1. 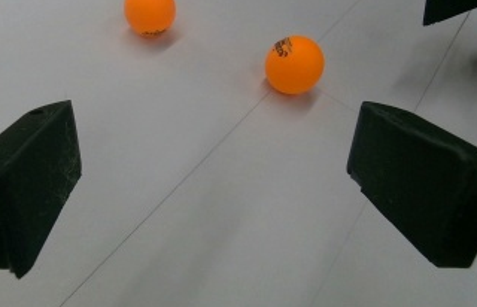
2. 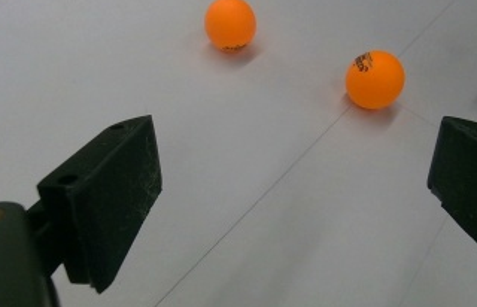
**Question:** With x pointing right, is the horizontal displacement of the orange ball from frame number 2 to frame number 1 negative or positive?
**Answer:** negative

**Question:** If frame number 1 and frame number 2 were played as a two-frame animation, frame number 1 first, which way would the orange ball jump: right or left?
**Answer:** right

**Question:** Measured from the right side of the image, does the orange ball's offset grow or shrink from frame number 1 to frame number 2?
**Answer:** shrink

